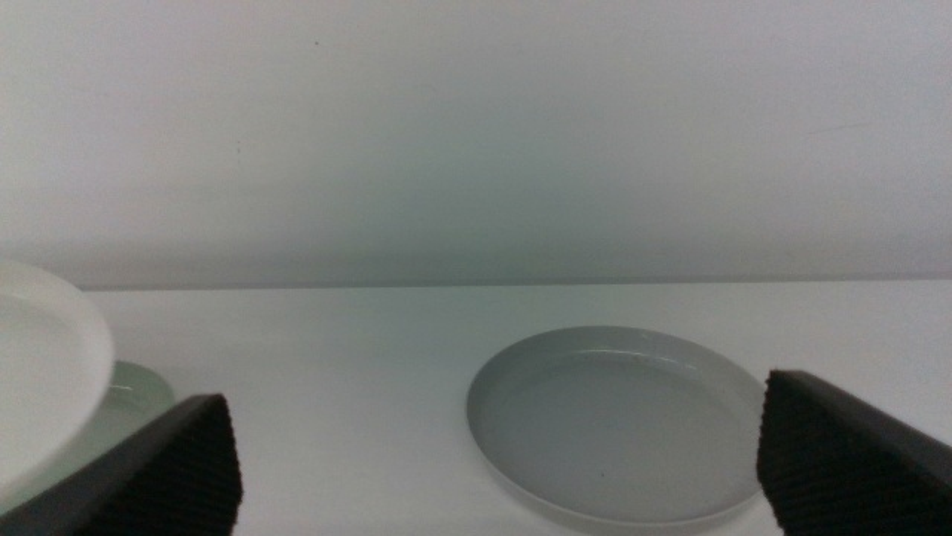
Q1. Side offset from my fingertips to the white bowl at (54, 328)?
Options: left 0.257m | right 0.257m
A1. left 0.257m

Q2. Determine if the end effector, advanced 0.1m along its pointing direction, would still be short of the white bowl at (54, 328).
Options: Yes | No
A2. Yes

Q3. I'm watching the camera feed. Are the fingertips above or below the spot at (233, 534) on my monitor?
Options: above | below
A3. above

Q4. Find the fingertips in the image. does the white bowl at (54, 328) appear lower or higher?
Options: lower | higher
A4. higher

